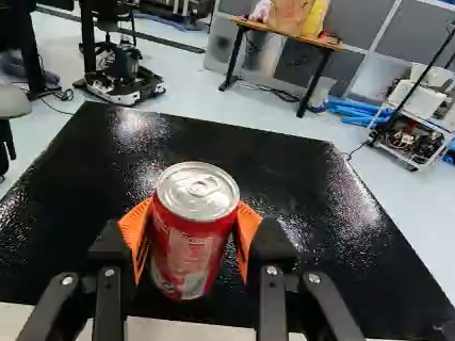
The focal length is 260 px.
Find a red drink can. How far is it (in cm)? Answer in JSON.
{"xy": [196, 196], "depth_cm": 16.7}
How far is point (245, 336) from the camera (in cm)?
19.5
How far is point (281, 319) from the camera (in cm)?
10.2
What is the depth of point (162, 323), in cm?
19.2
